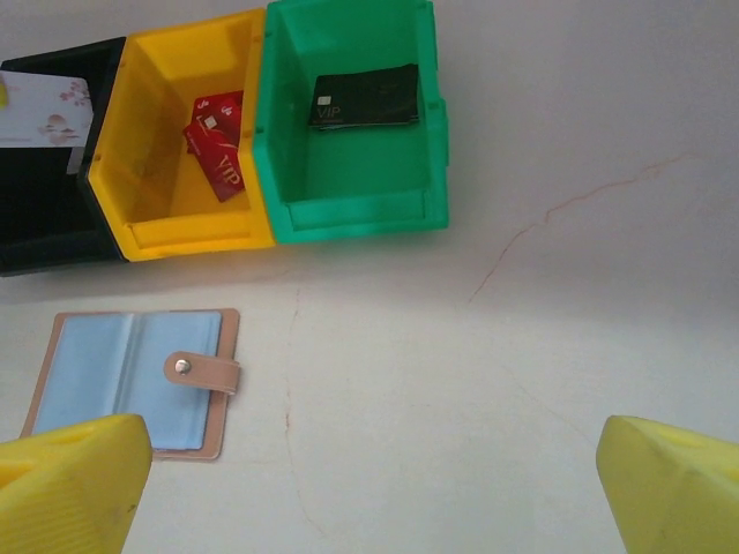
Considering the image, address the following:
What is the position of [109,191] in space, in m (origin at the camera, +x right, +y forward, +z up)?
(-0.182, 0.318, 0.061)

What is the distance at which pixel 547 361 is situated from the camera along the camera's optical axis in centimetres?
28.4

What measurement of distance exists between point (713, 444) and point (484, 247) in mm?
250

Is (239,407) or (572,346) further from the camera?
(239,407)

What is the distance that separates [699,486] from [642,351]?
0.787 feet

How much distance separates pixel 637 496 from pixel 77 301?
41.3 cm

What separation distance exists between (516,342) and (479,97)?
0.204 metres

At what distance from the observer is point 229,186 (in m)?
0.379

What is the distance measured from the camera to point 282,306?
1.100 ft

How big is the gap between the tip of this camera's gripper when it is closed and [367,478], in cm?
20.7

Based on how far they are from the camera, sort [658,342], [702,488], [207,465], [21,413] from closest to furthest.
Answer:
1. [702,488]
2. [658,342]
3. [207,465]
4. [21,413]

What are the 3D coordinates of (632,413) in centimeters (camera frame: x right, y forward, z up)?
(15.5, 26.4, -8.0)

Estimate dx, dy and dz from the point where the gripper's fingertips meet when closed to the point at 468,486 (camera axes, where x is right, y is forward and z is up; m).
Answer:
(0.058, 0.173, -0.090)

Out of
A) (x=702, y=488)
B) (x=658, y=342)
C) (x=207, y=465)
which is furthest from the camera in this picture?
(x=207, y=465)

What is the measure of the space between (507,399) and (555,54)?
282 mm

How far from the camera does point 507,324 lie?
29.7cm

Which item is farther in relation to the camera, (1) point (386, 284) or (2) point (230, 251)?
(2) point (230, 251)

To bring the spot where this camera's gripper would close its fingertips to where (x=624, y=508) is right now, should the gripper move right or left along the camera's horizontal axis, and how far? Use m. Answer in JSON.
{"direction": "right", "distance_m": 0.048}

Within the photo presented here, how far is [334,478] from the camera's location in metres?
0.284

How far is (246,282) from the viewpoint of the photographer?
349 millimetres

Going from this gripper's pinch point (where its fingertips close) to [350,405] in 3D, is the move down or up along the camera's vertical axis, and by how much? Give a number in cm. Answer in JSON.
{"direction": "down", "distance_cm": 5.1}

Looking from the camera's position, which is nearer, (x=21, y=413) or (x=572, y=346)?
(x=572, y=346)

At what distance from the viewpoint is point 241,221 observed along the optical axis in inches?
12.51

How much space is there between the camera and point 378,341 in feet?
1.020

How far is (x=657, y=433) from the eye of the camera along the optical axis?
0.263 ft

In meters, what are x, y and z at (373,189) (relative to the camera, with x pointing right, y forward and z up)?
(0.005, 0.353, 0.068)

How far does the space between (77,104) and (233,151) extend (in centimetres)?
12.6
